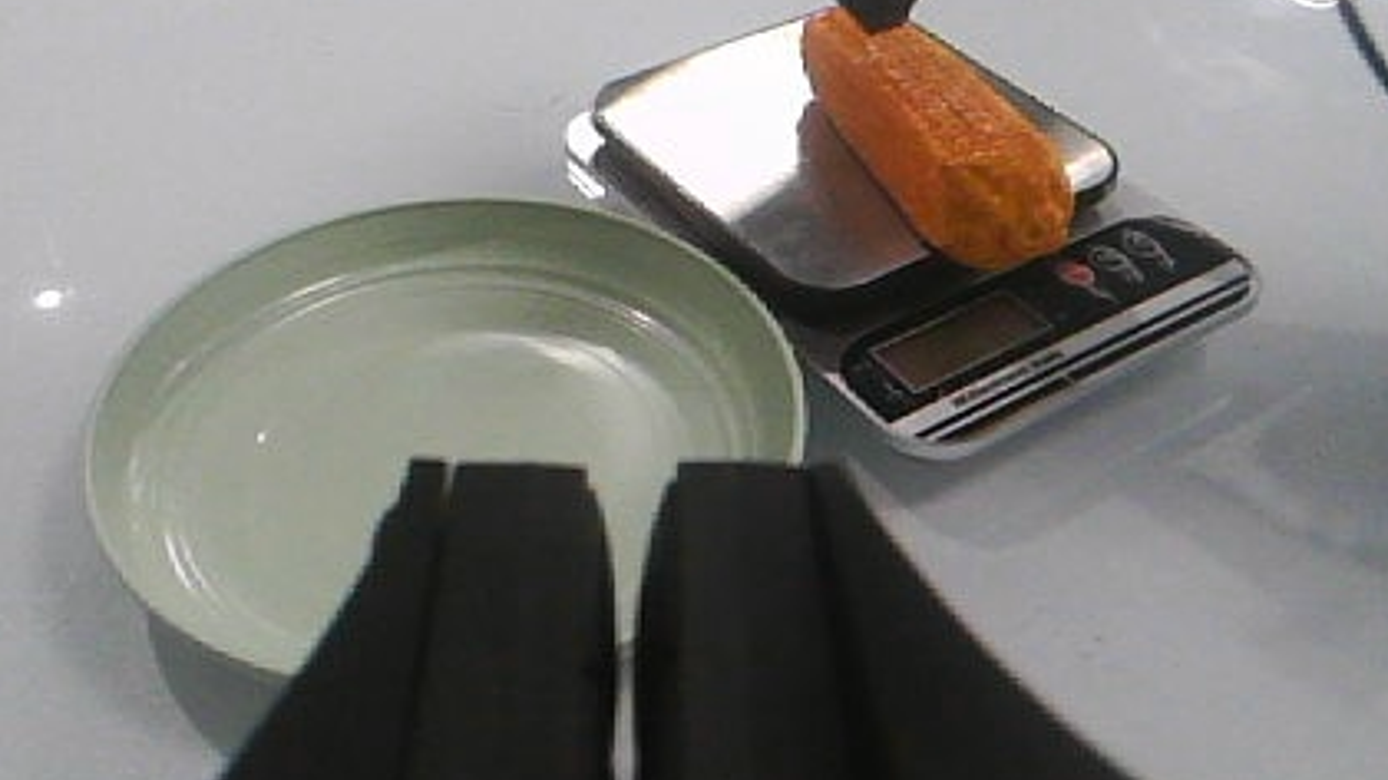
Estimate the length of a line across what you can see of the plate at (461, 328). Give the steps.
True size: about 19.6 cm
Edge pixels: (87, 466), (801, 390)
Size in the image = sqrt((801 - 87)^2 + (466 - 390)^2) = 718 px
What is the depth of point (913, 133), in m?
0.487
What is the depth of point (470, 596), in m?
0.096
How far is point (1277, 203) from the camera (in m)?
0.582
